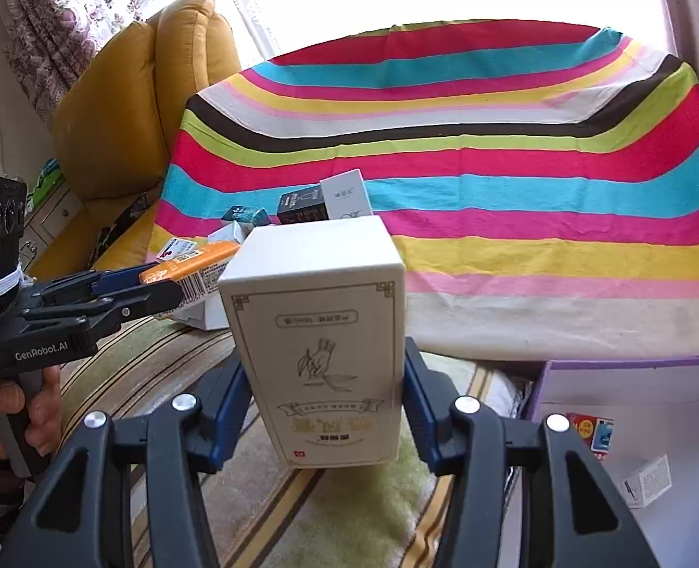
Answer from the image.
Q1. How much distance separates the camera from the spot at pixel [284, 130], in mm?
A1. Roughly 578 mm from the viewpoint.

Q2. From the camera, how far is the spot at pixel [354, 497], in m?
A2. About 0.123 m.

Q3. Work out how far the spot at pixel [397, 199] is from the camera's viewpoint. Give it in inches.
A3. Around 14.4 in.

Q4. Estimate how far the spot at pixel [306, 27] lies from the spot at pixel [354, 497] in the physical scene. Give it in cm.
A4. I get 89.9 cm.

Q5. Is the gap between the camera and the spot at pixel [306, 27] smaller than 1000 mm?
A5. Yep.

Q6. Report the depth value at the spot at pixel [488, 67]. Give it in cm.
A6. Roughly 48.2 cm.

